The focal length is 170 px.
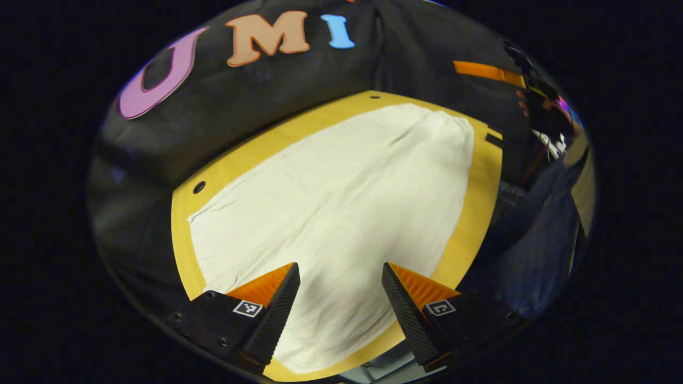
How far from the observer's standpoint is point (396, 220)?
0.835 ft

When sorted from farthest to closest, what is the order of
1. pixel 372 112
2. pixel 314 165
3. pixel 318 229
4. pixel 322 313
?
pixel 372 112 > pixel 314 165 > pixel 318 229 > pixel 322 313

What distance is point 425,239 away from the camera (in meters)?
0.229

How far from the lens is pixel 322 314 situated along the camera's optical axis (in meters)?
0.167

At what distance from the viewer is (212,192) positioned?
33.4 centimetres

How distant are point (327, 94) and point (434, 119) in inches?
17.12

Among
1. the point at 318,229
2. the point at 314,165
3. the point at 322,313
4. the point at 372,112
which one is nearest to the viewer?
the point at 322,313

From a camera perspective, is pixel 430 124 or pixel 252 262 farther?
pixel 430 124

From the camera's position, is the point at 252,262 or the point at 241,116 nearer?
the point at 252,262

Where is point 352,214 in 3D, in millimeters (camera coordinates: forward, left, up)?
(267, -17, -32)

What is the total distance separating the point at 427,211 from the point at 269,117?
0.586 m

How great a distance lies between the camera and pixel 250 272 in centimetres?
20.6

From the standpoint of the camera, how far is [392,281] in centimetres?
11.0

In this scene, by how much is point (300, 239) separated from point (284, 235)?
0.028 m

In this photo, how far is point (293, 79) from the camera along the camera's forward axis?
0.452 meters

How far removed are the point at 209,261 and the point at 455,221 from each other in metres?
0.442

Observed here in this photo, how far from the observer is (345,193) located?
11.47 inches

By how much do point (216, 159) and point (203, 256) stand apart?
0.382m

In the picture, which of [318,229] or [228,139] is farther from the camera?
[228,139]

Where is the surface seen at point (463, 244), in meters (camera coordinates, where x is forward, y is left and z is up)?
(0.214, -0.196, -0.088)

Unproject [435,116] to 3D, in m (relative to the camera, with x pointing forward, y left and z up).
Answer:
(0.462, -0.319, 0.309)

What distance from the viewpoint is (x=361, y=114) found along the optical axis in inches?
19.25

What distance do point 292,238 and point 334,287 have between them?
10.4 cm
